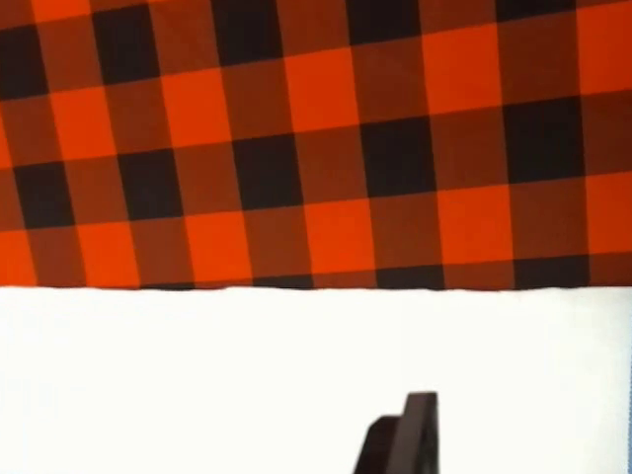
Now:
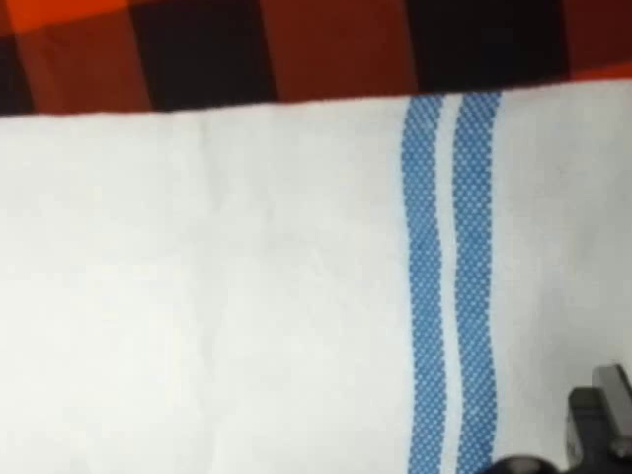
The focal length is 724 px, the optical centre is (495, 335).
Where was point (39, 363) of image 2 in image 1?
hidden
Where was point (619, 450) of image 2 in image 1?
on the gripper
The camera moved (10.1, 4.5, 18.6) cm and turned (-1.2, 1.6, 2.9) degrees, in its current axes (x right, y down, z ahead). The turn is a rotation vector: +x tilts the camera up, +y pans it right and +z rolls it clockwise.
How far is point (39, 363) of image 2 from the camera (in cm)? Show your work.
Match in image 1: hidden, so can't triangulate
Estimated depth ~ 23.9 cm
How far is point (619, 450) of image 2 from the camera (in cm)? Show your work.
Match in image 1: it moves with the camera, so can't triangulate
Estimated depth ~ 12.9 cm
